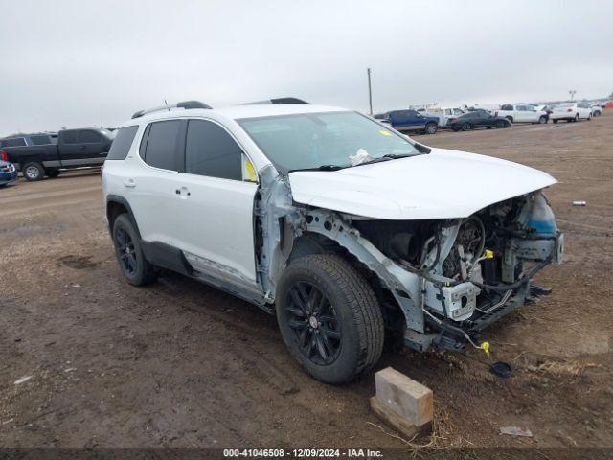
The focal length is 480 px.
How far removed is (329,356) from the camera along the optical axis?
10.6 feet

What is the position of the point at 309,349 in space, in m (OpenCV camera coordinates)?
(0.02, 0.83, 3.37)

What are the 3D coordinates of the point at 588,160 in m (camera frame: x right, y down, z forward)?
(7.24, -1.78, 12.36)

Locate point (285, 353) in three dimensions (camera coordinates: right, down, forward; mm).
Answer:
(-164, 979, 3832)

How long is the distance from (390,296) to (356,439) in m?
0.93

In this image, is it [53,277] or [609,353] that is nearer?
[609,353]

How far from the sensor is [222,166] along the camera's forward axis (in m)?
3.93

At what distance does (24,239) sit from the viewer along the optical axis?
895cm

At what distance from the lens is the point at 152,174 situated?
15.7 ft

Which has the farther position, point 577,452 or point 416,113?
point 416,113

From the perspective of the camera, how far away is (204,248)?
4.19m

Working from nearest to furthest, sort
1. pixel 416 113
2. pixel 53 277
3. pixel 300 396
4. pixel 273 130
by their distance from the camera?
pixel 300 396, pixel 273 130, pixel 53 277, pixel 416 113

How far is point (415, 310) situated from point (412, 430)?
0.68m

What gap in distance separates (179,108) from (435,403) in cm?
373

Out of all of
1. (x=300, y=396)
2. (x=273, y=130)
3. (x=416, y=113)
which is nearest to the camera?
(x=300, y=396)

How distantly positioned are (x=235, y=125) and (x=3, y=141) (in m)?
20.2

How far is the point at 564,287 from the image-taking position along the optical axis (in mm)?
4637

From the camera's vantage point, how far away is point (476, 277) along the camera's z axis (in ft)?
11.0

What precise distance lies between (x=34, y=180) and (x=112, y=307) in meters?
17.7

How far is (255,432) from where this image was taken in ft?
9.59

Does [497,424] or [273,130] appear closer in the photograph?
[497,424]

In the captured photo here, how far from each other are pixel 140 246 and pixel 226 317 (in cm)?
143

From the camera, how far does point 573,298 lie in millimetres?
4387
